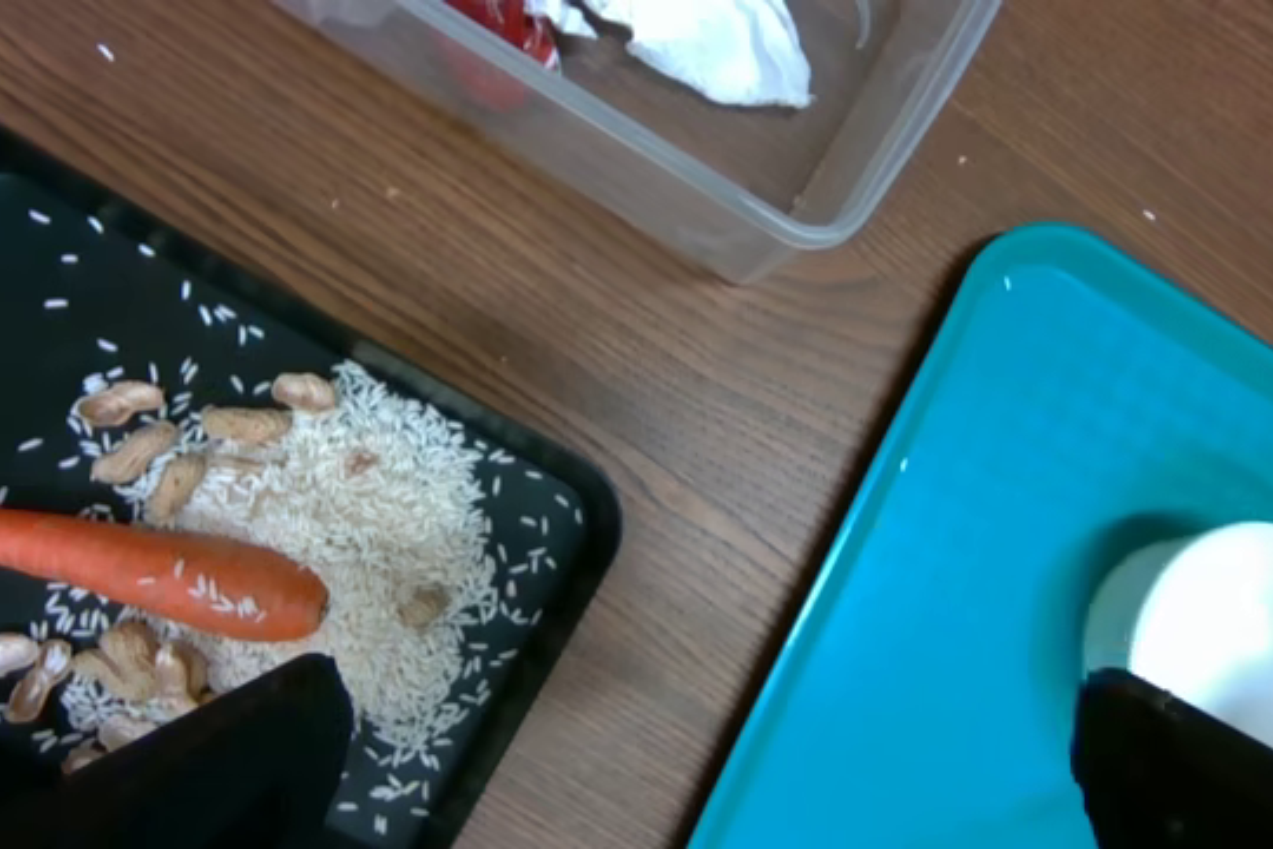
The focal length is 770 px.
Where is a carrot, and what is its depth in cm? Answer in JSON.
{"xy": [149, 567], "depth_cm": 25.1}
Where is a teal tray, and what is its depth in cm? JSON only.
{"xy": [1021, 472], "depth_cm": 34.0}
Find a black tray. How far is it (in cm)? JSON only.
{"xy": [55, 260], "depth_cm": 27.0}
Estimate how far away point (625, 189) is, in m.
0.282
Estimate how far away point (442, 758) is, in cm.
27.9
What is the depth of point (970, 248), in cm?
34.6
